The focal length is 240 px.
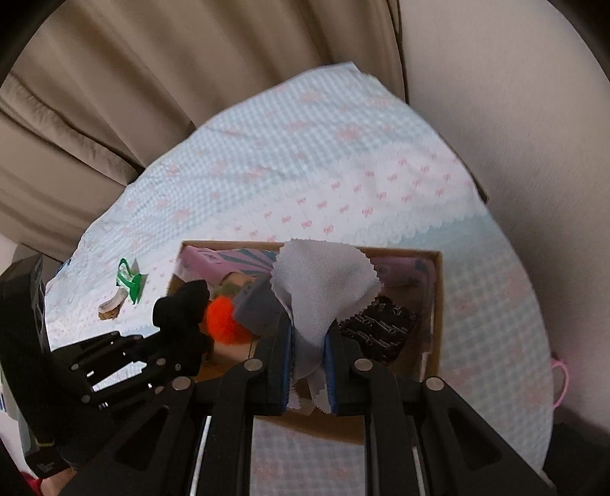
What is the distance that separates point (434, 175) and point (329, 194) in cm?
17.2

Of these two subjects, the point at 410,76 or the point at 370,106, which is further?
the point at 410,76

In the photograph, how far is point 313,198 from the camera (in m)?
0.363

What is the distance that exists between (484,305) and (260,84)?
75.2cm

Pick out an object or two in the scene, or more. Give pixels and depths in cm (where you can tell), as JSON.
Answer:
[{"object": "orange fluffy ball", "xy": [225, 316], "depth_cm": 27.5}, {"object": "cardboard box", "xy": [435, 305], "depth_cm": 16.2}, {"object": "bunched black cloth", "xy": [183, 305]}, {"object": "tablecloth", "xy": [305, 171], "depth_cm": 38.7}, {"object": "white pinked-edge cloth", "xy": [323, 282]}, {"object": "green-and-white wrapper", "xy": [129, 280], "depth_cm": 42.9}]

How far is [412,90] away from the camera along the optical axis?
495 millimetres

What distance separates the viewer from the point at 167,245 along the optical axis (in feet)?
1.518

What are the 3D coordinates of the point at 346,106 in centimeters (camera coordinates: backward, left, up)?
(-40.8, -8.9, 32.4)

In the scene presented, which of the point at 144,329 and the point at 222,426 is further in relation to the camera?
the point at 144,329

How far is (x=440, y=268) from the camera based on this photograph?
167 millimetres

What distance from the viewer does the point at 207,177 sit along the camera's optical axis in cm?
47.3

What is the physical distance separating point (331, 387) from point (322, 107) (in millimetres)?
514

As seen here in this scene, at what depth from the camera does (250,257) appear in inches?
10.72

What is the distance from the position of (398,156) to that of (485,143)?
0.234 metres

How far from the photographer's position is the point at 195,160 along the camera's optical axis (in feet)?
1.642

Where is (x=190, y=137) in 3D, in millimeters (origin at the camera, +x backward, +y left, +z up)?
(-517, 309, 335)

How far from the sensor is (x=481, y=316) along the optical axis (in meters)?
0.221

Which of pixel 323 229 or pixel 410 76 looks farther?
pixel 410 76
